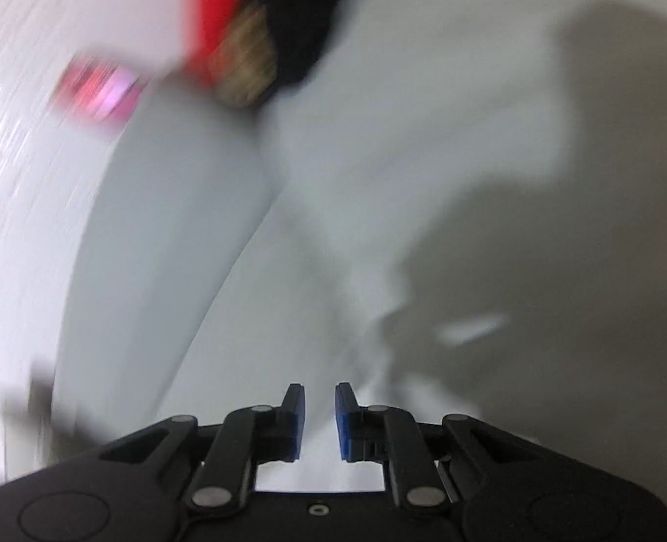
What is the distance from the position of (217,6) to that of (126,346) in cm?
59.6

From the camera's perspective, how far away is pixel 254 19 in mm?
298

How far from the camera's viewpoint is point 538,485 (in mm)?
52

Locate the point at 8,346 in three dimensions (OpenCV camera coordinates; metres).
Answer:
(-0.895, 0.179, 0.690)

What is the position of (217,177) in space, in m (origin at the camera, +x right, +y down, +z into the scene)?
(-0.159, -0.131, 0.476)

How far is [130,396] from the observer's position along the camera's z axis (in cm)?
67.0

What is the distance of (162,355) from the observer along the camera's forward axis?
610mm

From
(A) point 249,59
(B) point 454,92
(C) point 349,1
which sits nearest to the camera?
(B) point 454,92

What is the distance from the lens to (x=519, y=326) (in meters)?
0.122

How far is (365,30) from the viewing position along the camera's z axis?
22.8cm

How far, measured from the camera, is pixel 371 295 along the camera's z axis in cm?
22.5

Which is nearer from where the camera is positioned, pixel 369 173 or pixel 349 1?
pixel 369 173

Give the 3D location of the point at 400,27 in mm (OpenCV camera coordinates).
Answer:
(42, -154, 189)

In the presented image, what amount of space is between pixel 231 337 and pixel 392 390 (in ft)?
0.907

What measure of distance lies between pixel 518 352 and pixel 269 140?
0.423 m

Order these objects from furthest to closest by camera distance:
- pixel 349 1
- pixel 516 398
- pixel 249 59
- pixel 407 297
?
1. pixel 249 59
2. pixel 349 1
3. pixel 407 297
4. pixel 516 398

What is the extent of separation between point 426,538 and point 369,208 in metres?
0.194

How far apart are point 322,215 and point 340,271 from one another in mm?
54

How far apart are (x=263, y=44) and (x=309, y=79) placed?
6.5cm

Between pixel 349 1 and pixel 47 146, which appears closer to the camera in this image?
pixel 349 1

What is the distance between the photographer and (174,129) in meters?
0.450

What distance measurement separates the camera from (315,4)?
0.838 ft
